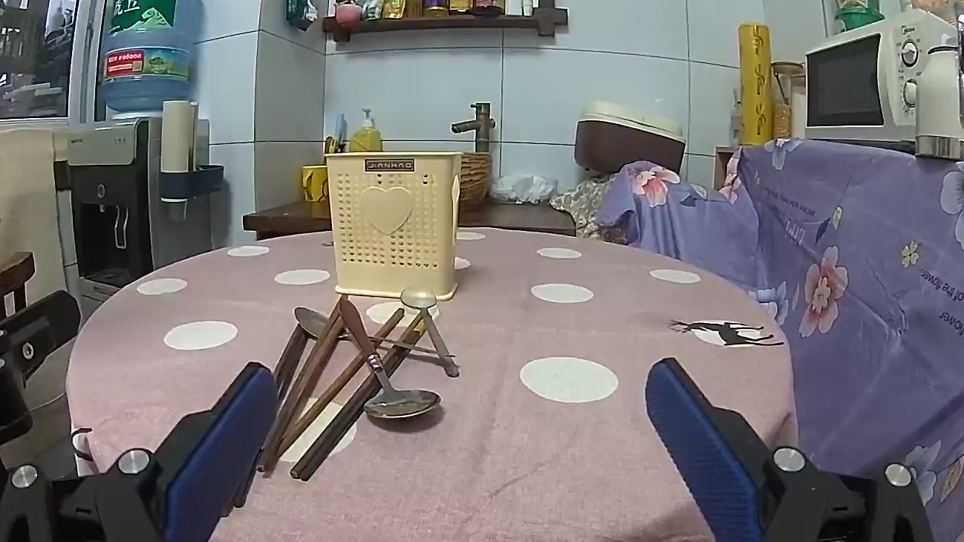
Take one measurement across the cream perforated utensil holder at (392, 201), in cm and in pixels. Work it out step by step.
Actual size ≈ 13.3 cm
Edge pixels: (333, 226), (455, 226)
Size in the image = 455 - 333 = 122 px
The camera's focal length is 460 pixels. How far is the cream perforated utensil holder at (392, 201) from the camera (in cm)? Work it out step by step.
Distance = focal length · actual size / size in the image = 460 · 13.3 / 122 = 50.1 cm
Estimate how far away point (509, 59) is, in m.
1.320
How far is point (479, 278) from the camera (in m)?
0.565
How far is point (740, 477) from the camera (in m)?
0.061
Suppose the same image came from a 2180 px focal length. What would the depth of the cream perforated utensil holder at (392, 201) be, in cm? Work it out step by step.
Distance = focal length · actual size / size in the image = 2180 · 13.3 / 122 = 237.7 cm
